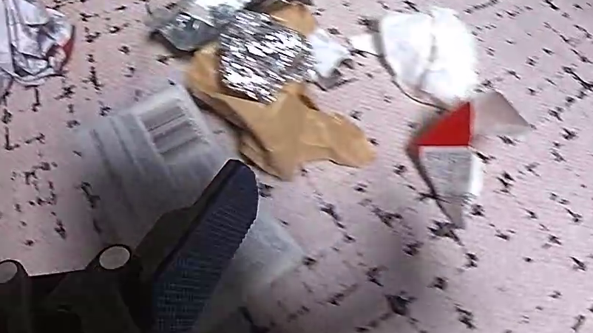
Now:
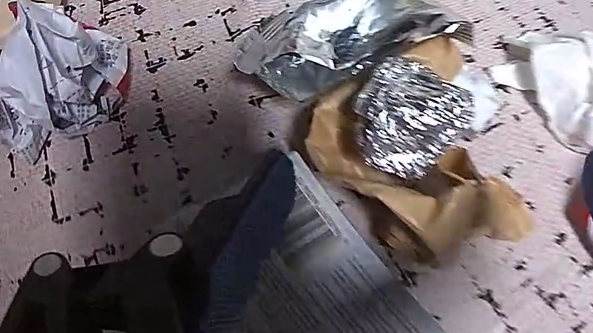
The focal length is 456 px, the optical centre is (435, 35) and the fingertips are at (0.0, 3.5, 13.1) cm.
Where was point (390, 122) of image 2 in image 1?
[240, 51]
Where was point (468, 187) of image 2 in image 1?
[311, 116]
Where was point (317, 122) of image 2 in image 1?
[198, 63]
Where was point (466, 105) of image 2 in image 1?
[298, 42]
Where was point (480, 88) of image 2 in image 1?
[330, 46]
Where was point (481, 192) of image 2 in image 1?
[324, 123]
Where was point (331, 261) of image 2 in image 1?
[195, 157]
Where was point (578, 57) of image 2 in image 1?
[424, 26]
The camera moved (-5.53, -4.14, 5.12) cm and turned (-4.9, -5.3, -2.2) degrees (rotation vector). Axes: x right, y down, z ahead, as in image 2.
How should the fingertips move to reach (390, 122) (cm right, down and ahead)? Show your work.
Same point in image 1: (240, 51)
Lens distortion: large, but it mostly cancels out here
With the camera's turn undone = (240, 51) rotated by (4.9, 5.3, 2.2) degrees = (288, 6)
Parallax in y = 6 - 122 = -116 px
Pixels from centre = 6 - 35 = -29 px
Depth = (focal length · move down - pixels from centre · move ahead) / parallax = (456 · (-4.14) - (-29) · 5.12) / (-116) = (-1887.84 - (-148.48)) / (-116) = -1739.36 / (-116) = 15.0 cm
Right of the camera = (x - centre x) · depth / focal length = (390 - 435) · 15.0 / 456 = -1.5 cm
Down from the camera = (y - centre y) · depth / focal length = (122 - 35) · 15.0 / 456 = 2.9 cm
From the fingertips = (right, down, depth) - fingertips = (-1.5, 2.9, 15.0) - (0.0, 3.5, 13.1) = (-1.5, -0.6, 1.9) cm
Between the fingers? no
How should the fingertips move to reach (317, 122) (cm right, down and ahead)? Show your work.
Same point in image 1: (198, 63)
Lens distortion: large, but it mostly cancels out here
With the camera's turn undone = (198, 63) rotated by (4.9, 5.3, 2.2) degrees = (249, 16)
Parallax in y = 16 - 122 = -106 px
Pixels from centre = 16 - 35 = -19 px
Depth = (focal length · move down - pixels from centre · move ahead) / parallax = (456 · (-4.14) - (-19) · 5.12) / (-106) = (-1887.84 - (-97.28)) / (-106) = -1790.56 / (-106) = 16.9 cm
Right of the camera = (x - centre x) · depth / focal length = (317 - 435) · 16.9 / 456 = -4.4 cm
Down from the camera = (y - centre y) · depth / focal length = (122 - 35) · 16.9 / 456 = 3.2 cm
From the fingertips = (right, down, depth) - fingertips = (-4.4, 3.2, 16.9) - (0.0, 3.5, 13.1) = (-4.4, -0.3, 3.8) cm
Between the fingers? no
